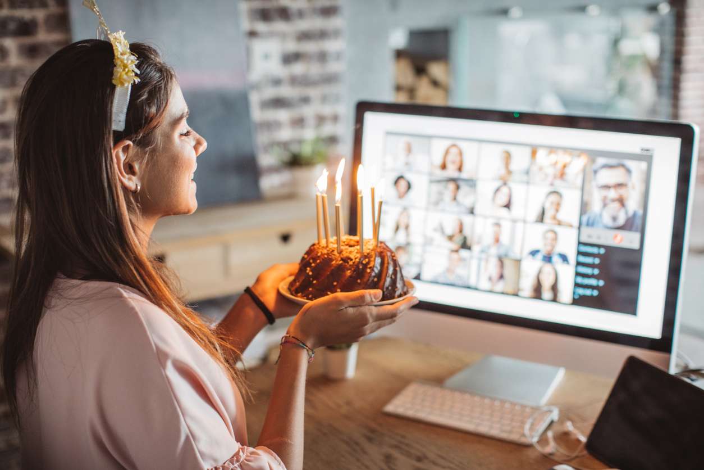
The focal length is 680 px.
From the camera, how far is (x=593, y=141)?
3.92ft

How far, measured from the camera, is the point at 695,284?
11.4 ft

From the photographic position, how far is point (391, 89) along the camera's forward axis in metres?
3.89

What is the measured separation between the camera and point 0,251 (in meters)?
2.50

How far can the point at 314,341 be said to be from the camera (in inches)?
39.1

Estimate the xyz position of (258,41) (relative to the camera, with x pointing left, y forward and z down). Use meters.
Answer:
(0.44, 3.23, -0.92)

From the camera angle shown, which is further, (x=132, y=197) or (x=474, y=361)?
(x=474, y=361)

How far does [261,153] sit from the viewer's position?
3307mm

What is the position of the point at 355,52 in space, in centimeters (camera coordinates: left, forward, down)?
(-2, 366, -98)

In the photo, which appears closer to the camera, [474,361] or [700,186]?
[474,361]

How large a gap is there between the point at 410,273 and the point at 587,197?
37cm

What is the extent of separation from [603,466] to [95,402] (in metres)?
0.78

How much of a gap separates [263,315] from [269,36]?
2326mm

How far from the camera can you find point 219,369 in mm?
929

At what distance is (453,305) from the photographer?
1337mm

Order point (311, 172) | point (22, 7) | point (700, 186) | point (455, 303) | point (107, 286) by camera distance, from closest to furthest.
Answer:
point (107, 286), point (455, 303), point (22, 7), point (311, 172), point (700, 186)

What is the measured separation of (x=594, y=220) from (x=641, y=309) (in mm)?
174

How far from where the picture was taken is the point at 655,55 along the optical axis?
5180 mm

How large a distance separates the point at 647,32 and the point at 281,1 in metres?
3.10

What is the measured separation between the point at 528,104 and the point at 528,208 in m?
3.69

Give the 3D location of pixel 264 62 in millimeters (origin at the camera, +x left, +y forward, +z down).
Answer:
(419, 3279, -826)

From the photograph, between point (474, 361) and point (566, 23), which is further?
point (566, 23)

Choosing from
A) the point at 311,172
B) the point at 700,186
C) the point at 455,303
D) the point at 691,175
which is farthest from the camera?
the point at 700,186
